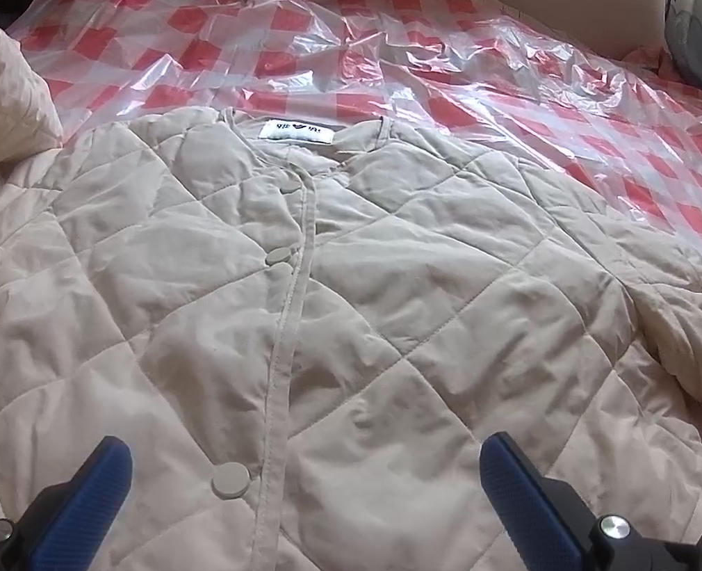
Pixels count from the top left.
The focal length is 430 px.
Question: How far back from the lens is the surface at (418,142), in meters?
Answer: The surface at (418,142) sits about 0.368m away.

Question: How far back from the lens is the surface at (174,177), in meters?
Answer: The surface at (174,177) sits about 0.283m away.

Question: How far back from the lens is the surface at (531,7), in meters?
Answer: The surface at (531,7) sits about 0.812m away.

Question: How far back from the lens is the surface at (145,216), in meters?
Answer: The surface at (145,216) sits about 0.248m away.

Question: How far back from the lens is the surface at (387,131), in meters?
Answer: The surface at (387,131) sits about 0.382m away.

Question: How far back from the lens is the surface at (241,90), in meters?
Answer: The surface at (241,90) sits about 0.463m away.

